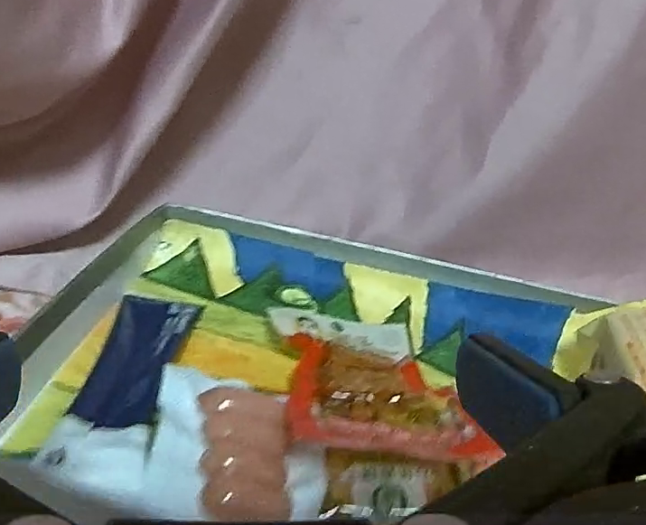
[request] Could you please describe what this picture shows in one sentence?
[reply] A robot gripper is over a shallow grey container with a colourful painted-looking base, holding several packaged items, with a pale pink cloth behind it.
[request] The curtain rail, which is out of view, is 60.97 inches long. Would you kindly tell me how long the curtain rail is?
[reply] The curtain rail is 60.97 inches long.
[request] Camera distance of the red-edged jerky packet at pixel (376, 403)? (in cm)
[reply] 28.5
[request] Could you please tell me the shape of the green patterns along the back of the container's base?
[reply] They are triangular.
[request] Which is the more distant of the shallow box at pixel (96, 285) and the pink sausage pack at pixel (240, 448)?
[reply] shallow box
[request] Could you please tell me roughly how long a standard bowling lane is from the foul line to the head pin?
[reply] About 60 feet (18.3 metres)
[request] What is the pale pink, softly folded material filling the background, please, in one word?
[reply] Cloth
